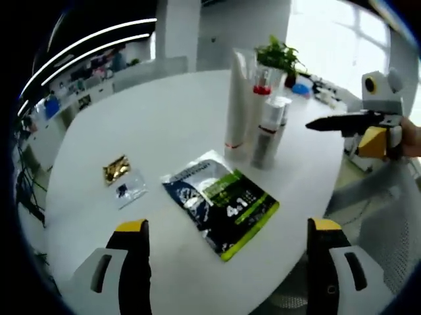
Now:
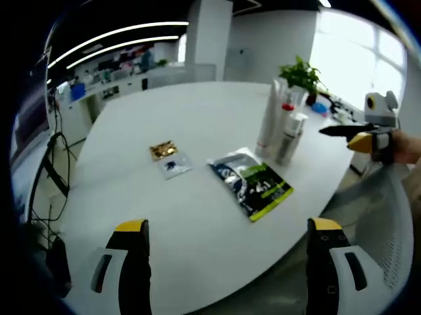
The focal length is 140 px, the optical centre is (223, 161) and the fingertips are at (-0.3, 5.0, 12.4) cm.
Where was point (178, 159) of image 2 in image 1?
[131, 180]
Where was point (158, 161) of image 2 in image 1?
[111, 185]
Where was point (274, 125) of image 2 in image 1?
[245, 117]
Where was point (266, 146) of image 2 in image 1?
[236, 146]
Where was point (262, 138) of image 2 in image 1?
[231, 136]
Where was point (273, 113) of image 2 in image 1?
[241, 100]
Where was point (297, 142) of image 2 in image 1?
[280, 135]
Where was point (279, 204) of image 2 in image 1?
[261, 229]
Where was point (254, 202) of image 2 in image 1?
[224, 234]
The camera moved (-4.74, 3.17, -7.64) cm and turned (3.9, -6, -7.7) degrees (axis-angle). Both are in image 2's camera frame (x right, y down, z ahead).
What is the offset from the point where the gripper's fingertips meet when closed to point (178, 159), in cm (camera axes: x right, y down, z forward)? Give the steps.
Match in image 1: (131, 180)
Lens distortion: too large to triangulate
Depth ~ 29.9 cm
Right of the camera ~ -9.9 cm
Down from the camera ~ -0.5 cm
From the fingertips = (right, down, depth) - fingertips = (-9.9, -0.5, 29.9) - (-0.3, 5.0, 12.4) = (-9.6, -5.5, 17.5) cm
Would closing now pinch that exact spot? no
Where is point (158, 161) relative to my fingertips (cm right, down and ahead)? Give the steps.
Match in image 1: (111, 185)
Lens distortion: too large to triangulate
Depth ~ 28.7 cm
Right of the camera ~ -14.4 cm
Down from the camera ~ -0.1 cm
From the fingertips = (right, down, depth) - fingertips = (-14.4, -0.1, 28.7) - (-0.3, 5.0, 12.4) = (-14.1, -5.1, 16.3) cm
Would closing now pinch that exact spot? no
